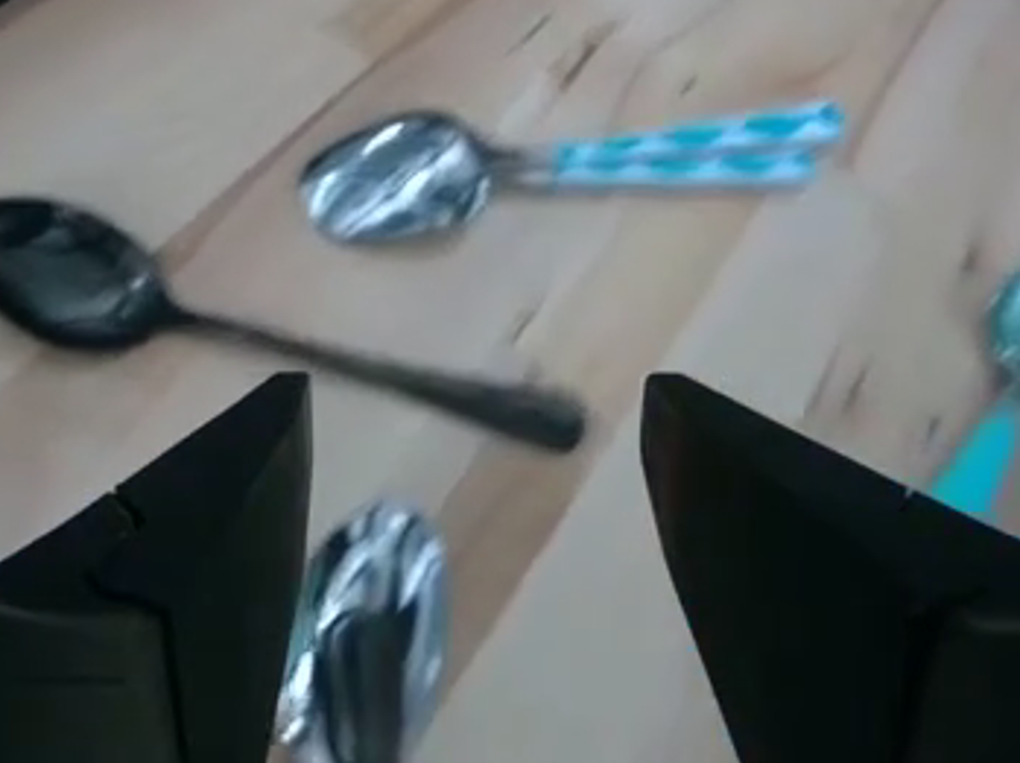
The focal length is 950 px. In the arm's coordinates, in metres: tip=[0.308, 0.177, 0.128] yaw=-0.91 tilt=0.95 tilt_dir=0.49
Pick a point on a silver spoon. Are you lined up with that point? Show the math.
Silver spoon: at (369, 591)
Where the gripper would land if lowered straight down: (317, 631)
Gap right in the image ≈ 0.011 m
Gap up in the image ≈ 0.008 m
Image right, in the arm's axes = (cos(yaw), sin(yaw)) = (cos(-0.91), sin(-0.91)) = (0.614, -0.790)
Image up, in the arm's axes = (-sin(yaw), cos(yaw)) = (0.790, 0.614)
Move = gap right × image right + gap up × image up = 0.011 × (0.614, -0.790) + 0.008 × (0.790, 0.614) = (0.013, -0.004) m
Goal = tip + move = (0.308, 0.177) + (0.013, -0.004) = (0.321, 0.173) m
Length of the move = √(0.013² + (-0.004)²) = 0.014 m
Lined up (within 0.02 m)? 0.014 < 0.02, so yes
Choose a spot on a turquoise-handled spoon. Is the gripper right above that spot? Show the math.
Turquoise-handled spoon: at (398, 179)
Where the gripper would land if lowered straight down: (317, 631)
Gap right in the image ≈ 0.019 m
Gap up in the image ≈ 0.128 m
Image right, in the arm's axes = (cos(yaw), sin(yaw)) = (cos(-0.91), sin(-0.91)) = (0.614, -0.790)
Image up, in the arm's axes = (-sin(yaw), cos(yaw)) = (0.790, 0.614)
Move = gap right × image right + gap up × image up = 0.019 × (0.614, -0.790) + 0.128 × (0.790, 0.614) = (0.113, 0.064) m
Goal = tip + move = (0.308, 0.177) + (0.113, 0.064) = (0.421, 0.241) m
Length of the move = √(0.113² + 0.064²) = 0.130 m
Lined up (within 0.02 m)? 0.130 ≥ 0.02, so no
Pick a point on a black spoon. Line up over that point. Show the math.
Black spoon: at (80, 273)
Where the gripper would land if lowered straight down: (317, 631)
Gap right in the image ≈ -0.063 m
Gap up in the image ≈ 0.080 m
Image right, in the arm's axes = (cos(yaw), sin(yaw)) = (cos(-0.91), sin(-0.91)) = (0.614, -0.790)
Image up, in the arm's axes = (-sin(yaw), cos(yaw)) = (0.790, 0.614)
Move = gap right × image right + gap up × image up = -0.063 × (0.614, -0.790) + 0.080 × (0.790, 0.614) = (0.025, 0.099) m
Goal = tip + move = (0.308, 0.177) + (0.025, 0.099) = (0.333, 0.276) m
Length of the move = √(0.025² + 0.099²) = 0.102 m
Lined up already (within 0.02 m)? 0.102 ≥ 0.02, so no
